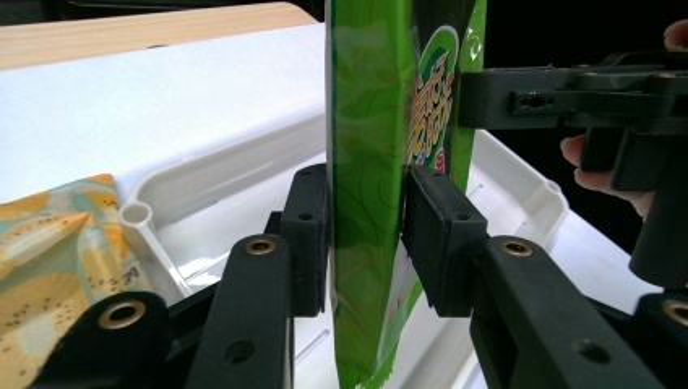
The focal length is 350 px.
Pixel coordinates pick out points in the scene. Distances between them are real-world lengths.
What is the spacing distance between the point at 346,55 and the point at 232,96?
10.97 inches

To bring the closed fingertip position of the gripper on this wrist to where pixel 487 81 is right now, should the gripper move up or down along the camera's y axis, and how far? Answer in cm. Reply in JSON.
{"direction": "up", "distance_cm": 5.3}

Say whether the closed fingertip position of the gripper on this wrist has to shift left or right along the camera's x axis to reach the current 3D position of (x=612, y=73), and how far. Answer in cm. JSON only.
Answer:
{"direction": "right", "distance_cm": 10.3}

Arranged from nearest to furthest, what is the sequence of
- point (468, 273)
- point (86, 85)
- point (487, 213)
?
point (468, 273)
point (86, 85)
point (487, 213)

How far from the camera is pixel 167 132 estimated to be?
0.28m

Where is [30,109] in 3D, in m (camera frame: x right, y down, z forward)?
(-0.225, -0.061, 0.251)

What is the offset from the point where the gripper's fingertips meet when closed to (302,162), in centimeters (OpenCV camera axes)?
(-4.5, -3.4, 18.5)

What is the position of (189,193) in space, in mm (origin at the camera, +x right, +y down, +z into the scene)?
(-104, -1, 236)

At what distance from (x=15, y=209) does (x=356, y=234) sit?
0.18 metres

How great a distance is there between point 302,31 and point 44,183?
1.098ft

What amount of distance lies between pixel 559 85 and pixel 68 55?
392mm

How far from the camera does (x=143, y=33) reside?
0.38 meters

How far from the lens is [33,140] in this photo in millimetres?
237

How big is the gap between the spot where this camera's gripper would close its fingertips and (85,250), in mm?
110

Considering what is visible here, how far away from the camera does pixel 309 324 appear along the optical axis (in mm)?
217

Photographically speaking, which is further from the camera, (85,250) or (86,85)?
(86,85)

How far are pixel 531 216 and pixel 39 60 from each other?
18.39 inches

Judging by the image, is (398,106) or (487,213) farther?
(487,213)

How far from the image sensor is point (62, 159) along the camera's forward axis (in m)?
0.23

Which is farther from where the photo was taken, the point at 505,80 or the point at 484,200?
the point at 484,200

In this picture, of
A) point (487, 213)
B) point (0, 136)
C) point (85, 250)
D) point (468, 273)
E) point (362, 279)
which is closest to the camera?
point (468, 273)

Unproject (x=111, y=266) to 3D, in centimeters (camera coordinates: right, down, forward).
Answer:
(-8.9, 2.7, 13.3)

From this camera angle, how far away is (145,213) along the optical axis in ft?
0.63

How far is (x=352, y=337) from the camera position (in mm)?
106

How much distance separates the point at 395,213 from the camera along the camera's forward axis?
8.9 centimetres

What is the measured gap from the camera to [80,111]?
264 mm

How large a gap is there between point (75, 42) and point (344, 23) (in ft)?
1.25
